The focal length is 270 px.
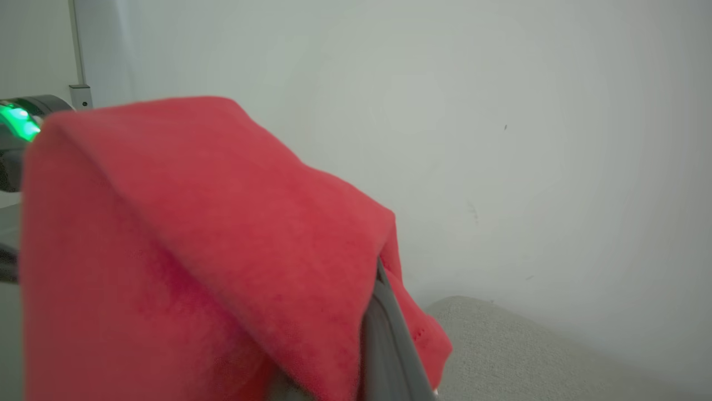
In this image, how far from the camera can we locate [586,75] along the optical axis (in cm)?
33.9

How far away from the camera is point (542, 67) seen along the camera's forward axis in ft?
1.169

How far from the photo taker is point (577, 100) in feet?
1.151

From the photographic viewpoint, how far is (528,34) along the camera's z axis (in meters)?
0.351

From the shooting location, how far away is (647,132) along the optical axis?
0.327 m
